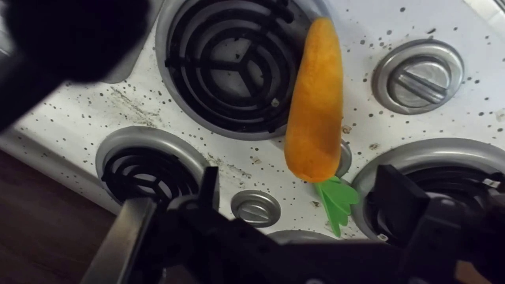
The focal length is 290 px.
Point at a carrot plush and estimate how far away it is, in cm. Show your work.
Location: (314, 122)
Opposite edges: (292, 98), (342, 101)
Apparent size = √((342 - 292)² + (101 - 98)²) = 50 px
Real size ≈ 2.9 cm
Depth = focal length × real size / apparent size = 290 × 2.9 / 50 = 16.8 cm
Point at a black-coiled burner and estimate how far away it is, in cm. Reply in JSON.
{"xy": [144, 172], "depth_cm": 29.9}
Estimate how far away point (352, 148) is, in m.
0.236
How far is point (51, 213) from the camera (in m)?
0.340
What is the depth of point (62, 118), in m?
0.296
